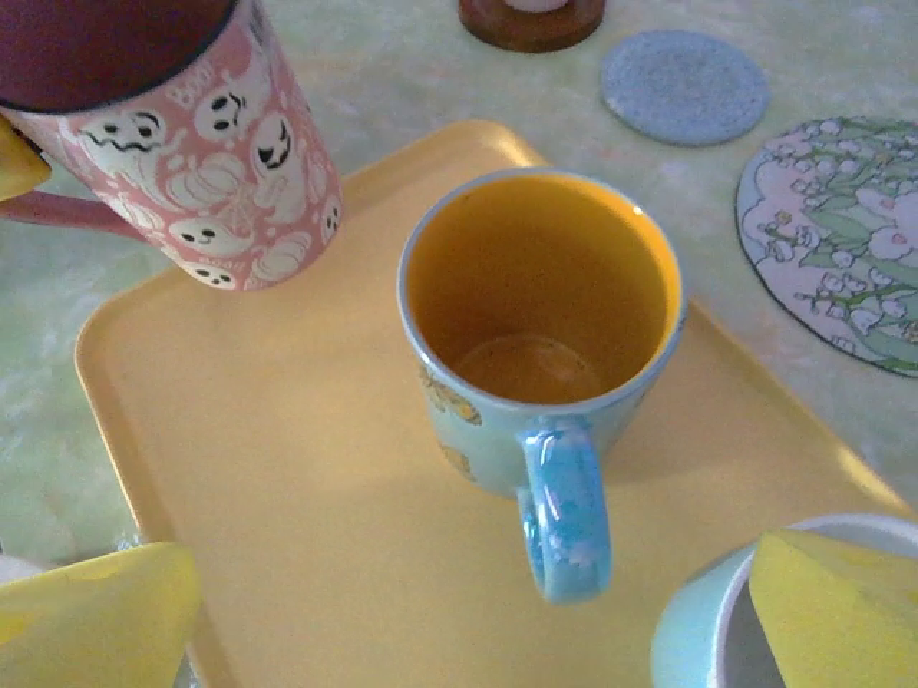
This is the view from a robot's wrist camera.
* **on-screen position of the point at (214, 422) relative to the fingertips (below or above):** Above
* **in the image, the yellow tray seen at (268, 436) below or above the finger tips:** Above
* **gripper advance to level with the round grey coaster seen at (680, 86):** 329 mm
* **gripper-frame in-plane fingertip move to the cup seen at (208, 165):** 85 mm left / 49 mm up
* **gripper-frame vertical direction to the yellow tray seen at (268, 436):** Down
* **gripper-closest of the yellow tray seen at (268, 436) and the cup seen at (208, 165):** The cup
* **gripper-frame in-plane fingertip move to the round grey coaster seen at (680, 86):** 140 mm right / 74 mm up
